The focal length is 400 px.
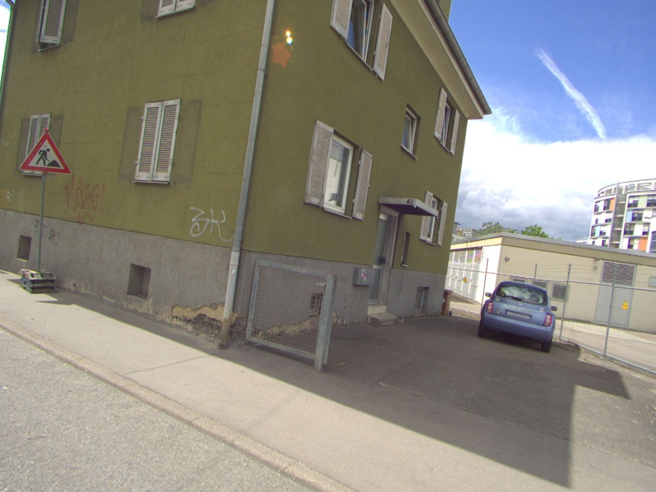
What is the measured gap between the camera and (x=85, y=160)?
8075 millimetres

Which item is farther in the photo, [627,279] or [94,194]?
[627,279]

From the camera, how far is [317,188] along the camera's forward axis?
666cm

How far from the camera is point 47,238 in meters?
8.66

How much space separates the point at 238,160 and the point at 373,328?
4589 mm

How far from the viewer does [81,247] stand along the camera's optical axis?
791 cm

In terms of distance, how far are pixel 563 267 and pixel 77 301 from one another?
23.0 m

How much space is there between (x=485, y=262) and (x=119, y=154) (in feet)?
74.1

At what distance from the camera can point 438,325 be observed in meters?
11.0

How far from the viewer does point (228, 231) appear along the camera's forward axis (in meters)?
5.81

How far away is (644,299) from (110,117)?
26.0 metres

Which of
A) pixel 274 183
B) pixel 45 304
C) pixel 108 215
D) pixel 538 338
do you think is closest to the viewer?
pixel 274 183

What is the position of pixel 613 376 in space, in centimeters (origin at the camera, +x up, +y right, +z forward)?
(-252, 574, 799)

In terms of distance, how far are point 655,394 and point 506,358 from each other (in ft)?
8.11

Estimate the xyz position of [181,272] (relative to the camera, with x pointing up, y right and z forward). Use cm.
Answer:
(-40, -226, 627)

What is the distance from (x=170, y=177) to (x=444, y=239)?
8.98m

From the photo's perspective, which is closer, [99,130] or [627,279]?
[99,130]

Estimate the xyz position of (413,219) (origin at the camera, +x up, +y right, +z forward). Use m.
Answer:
(0.66, 2.24, 10.51)

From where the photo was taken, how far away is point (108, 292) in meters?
7.30

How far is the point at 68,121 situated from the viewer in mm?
8530

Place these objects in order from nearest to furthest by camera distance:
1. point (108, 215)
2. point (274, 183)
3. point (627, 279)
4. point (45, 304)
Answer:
point (274, 183), point (45, 304), point (108, 215), point (627, 279)

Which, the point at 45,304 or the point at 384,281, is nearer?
the point at 45,304

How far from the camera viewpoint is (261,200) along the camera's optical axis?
5649 millimetres
